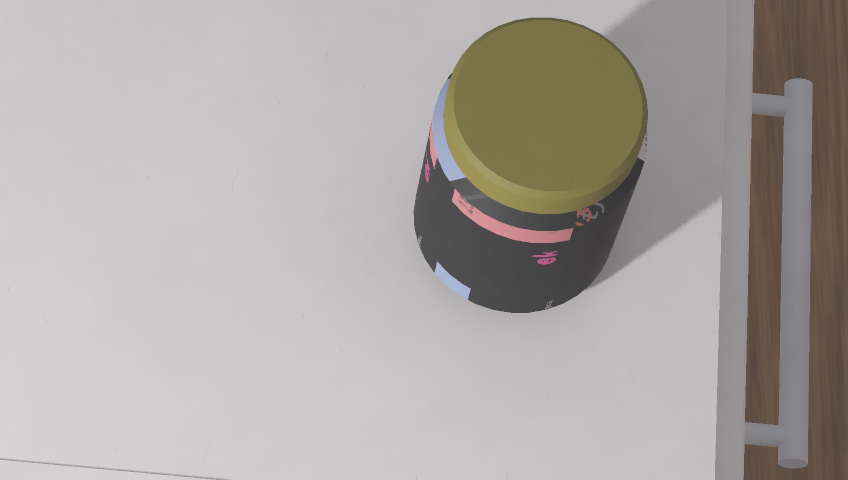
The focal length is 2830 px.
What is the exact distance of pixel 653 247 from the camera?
97.7cm

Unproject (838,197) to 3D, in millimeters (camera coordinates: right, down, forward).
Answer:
(314, -32, 2147)

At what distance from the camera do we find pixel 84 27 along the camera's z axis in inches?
39.02

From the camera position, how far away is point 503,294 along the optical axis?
94.3 cm

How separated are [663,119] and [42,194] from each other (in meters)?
0.219

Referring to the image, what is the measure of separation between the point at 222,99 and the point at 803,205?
231 mm

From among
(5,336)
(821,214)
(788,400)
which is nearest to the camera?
(5,336)

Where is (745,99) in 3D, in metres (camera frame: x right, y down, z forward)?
(0.115, -0.050, 1.016)

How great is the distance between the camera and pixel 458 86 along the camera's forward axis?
34.96 inches

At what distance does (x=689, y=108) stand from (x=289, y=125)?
0.142m

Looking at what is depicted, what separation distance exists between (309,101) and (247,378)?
10.6 cm

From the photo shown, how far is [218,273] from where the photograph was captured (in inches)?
37.74

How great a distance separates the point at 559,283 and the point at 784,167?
0.565 ft

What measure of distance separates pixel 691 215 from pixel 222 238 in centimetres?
16.3

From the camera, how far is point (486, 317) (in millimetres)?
961

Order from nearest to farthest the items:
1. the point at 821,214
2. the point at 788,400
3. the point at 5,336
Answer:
the point at 5,336 → the point at 788,400 → the point at 821,214

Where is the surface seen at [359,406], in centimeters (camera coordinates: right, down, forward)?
(-2.2, 5.6, 94.4)

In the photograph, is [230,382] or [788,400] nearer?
[230,382]

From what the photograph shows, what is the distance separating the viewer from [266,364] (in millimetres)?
947

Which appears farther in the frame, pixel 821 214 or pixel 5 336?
pixel 821 214

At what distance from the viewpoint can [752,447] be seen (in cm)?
206.0

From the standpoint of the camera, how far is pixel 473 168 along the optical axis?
881 millimetres
